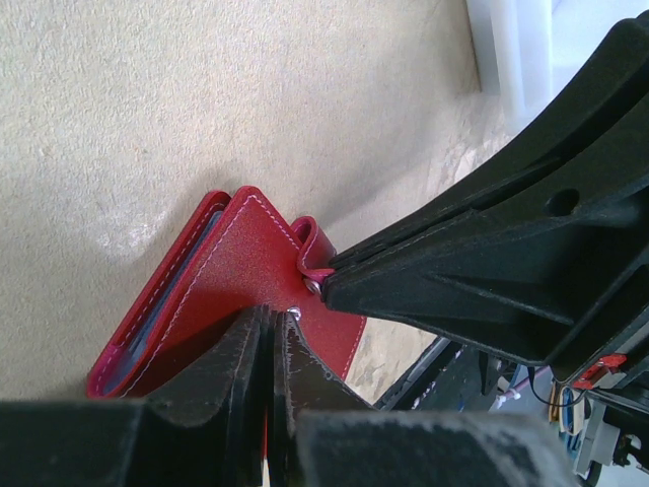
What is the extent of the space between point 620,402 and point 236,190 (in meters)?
0.415

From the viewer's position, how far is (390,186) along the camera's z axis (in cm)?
23.1

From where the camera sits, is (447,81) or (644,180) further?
(447,81)

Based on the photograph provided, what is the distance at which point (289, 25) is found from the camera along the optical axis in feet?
0.501

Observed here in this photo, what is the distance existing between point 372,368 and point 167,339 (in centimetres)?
16.4

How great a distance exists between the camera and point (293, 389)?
0.081 m

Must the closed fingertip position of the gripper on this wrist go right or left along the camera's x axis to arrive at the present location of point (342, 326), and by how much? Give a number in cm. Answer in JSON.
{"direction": "right", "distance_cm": 2.7}

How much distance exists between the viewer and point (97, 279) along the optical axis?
0.117 meters

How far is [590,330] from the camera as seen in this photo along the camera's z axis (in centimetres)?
14.2

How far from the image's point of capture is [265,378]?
0.399 ft

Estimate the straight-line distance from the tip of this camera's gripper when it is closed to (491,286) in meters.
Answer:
0.075

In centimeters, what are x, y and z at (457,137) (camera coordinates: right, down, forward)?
(8.3, -6.7, 28.1)

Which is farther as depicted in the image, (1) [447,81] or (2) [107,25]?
(1) [447,81]

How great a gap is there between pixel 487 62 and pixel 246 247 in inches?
8.48

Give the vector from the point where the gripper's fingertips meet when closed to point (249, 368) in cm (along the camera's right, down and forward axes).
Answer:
(0.3, 0.2, -5.4)

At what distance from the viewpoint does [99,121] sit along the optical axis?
10.9cm

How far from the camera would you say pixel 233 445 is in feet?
0.218

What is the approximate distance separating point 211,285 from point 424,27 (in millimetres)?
174

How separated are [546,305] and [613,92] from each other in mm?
65

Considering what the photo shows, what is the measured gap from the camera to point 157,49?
117mm

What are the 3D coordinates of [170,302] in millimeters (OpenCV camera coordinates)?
(-44, 17, 122)

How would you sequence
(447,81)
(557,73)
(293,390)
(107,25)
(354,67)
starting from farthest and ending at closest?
(557,73) → (447,81) → (354,67) → (107,25) → (293,390)

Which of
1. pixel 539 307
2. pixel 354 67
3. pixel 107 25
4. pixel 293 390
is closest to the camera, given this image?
pixel 293 390

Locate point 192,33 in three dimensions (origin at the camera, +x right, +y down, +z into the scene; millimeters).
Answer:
(-39, -61, 124)

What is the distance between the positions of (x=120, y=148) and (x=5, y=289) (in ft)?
0.150

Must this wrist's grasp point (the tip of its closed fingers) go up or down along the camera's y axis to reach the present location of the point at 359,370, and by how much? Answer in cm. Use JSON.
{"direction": "down", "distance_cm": 4.7}

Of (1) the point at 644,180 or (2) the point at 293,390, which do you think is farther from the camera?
(1) the point at 644,180
